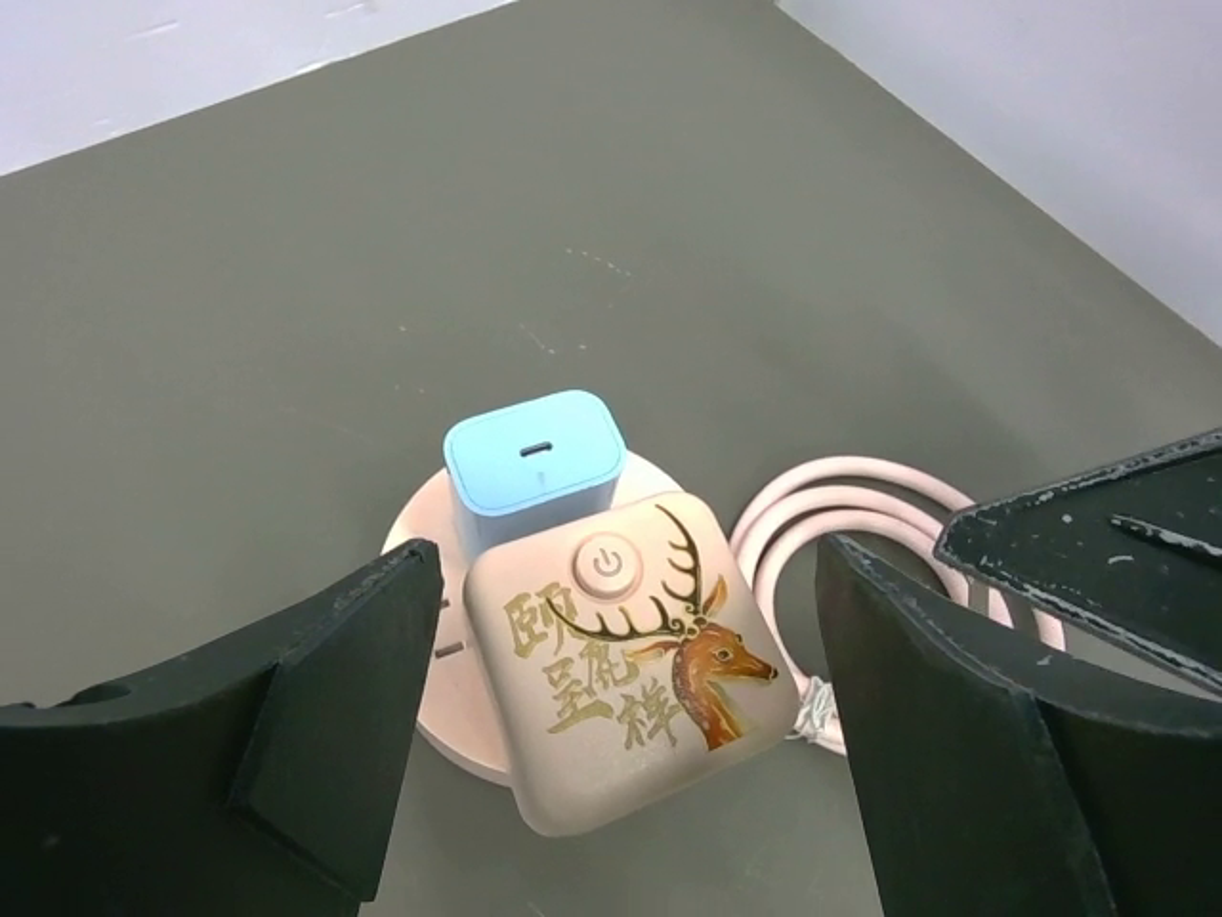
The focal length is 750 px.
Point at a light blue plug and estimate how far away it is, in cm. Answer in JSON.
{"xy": [531, 467], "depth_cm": 17.6}
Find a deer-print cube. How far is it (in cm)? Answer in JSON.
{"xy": [587, 602], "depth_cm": 14.7}
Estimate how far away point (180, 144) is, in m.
0.30
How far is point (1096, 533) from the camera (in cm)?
15.4
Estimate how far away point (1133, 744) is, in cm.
5.5
